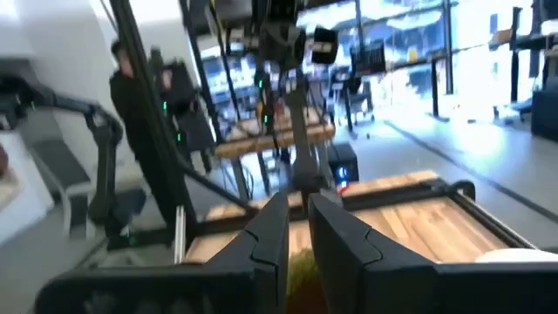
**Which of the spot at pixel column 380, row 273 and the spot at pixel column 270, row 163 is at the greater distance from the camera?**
The spot at pixel column 270, row 163.

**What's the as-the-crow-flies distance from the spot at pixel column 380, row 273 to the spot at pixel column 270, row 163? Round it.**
11 ft.

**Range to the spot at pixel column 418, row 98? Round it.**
16 ft.

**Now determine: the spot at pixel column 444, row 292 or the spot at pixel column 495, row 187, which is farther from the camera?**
The spot at pixel column 495, row 187.

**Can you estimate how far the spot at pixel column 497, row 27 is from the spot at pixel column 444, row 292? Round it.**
18 ft.

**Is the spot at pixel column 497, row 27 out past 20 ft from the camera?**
No.

